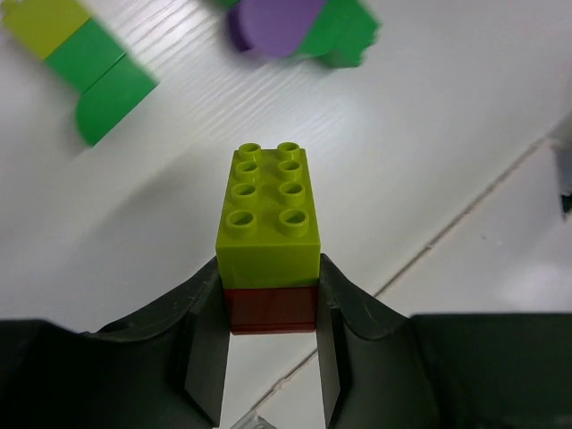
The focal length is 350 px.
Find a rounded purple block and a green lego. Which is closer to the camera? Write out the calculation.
Rounded purple block: pixel (271, 29), depth ≈ 19.1 cm
Green lego: pixel (269, 236), depth ≈ 10.7 cm
Comparison: 10.7 < 19.1
Closer to the camera: green lego
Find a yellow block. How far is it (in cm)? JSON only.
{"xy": [42, 24], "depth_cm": 15.0}
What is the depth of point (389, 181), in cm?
29.9
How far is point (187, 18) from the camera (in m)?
0.198
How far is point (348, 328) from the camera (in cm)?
6.7
